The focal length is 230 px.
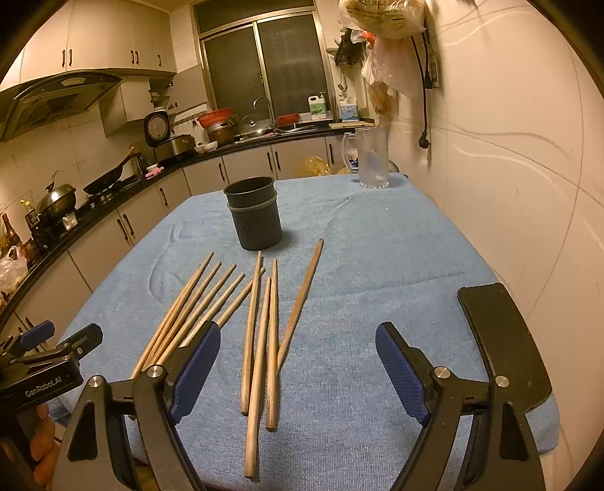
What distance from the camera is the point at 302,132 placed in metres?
1.37

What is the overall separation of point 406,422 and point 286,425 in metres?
0.09

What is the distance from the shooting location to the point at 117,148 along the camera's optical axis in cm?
128.6

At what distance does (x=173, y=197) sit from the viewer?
143.9cm

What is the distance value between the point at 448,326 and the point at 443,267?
103 millimetres

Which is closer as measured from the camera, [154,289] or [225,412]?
[225,412]

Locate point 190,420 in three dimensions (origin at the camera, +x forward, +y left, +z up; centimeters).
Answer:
(15.2, 9.4, -13.9)

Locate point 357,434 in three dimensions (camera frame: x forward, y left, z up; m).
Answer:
(0.134, -0.045, -0.130)

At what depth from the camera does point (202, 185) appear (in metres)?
1.60

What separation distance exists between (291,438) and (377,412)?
69 millimetres

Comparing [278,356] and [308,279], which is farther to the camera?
[308,279]

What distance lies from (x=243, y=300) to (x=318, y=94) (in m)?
2.07

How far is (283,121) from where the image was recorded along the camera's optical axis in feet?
5.70

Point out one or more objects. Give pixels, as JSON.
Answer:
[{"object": "clear glass mug", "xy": [372, 159]}]

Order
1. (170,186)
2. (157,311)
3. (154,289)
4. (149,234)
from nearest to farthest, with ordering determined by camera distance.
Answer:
(157,311), (154,289), (149,234), (170,186)

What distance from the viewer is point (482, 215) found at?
15.69 inches

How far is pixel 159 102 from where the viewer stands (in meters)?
1.51

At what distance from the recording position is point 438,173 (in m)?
0.59
